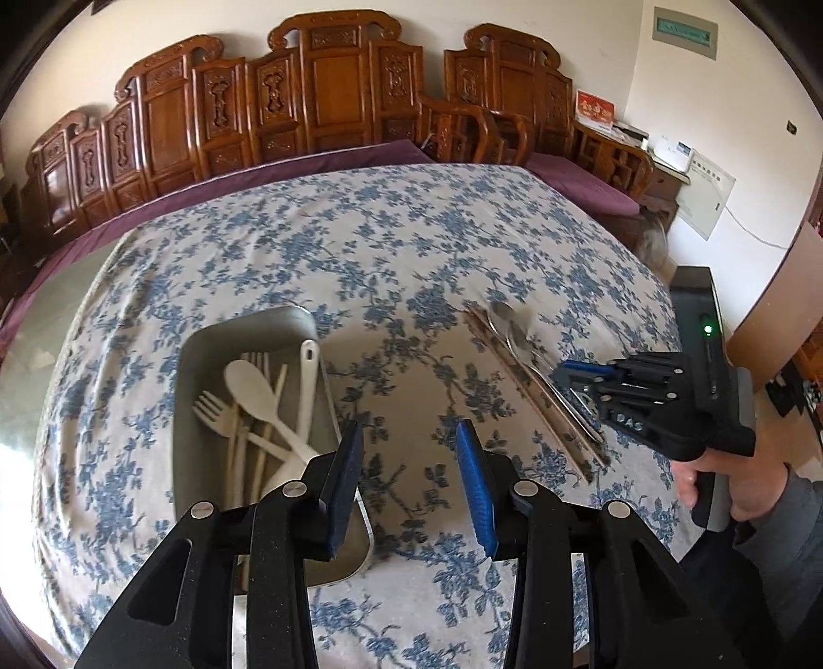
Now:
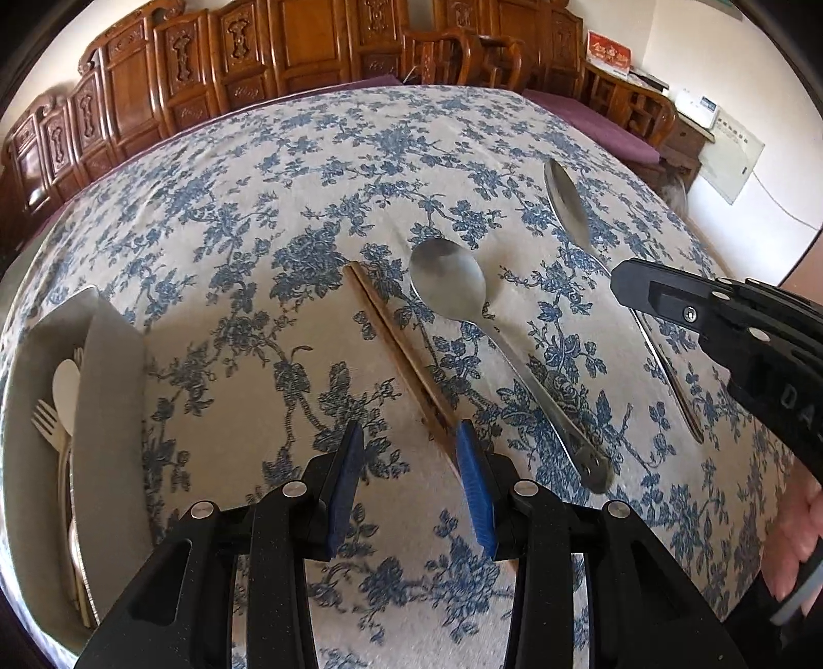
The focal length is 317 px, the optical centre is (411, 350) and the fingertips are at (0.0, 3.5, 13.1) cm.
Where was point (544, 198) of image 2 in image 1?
[556, 268]
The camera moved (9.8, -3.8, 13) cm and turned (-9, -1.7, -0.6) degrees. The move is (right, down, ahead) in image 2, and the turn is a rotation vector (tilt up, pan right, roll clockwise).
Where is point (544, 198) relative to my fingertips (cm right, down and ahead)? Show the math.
Match in image 1: (556, 268)
Lens distortion: too large to triangulate
Estimated depth ≈ 23.9 cm
Right of the camera ≈ 11.8 cm
Down from the camera ≈ -13.4 cm
From the fingertips = (right, down, depth) − fingertips = (11.8, -13.4, 23.9) − (0.0, 3.5, 13.1) = (11.8, -16.9, 10.8) cm
Is that point where the fingertips would close? no
